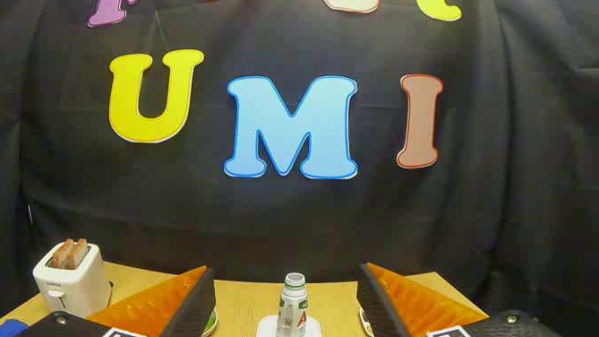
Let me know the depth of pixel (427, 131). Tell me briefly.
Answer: Maybe 76.5cm.
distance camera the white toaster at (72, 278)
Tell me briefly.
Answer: Close to 41.9cm.
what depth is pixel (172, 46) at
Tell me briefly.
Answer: 72.1cm.
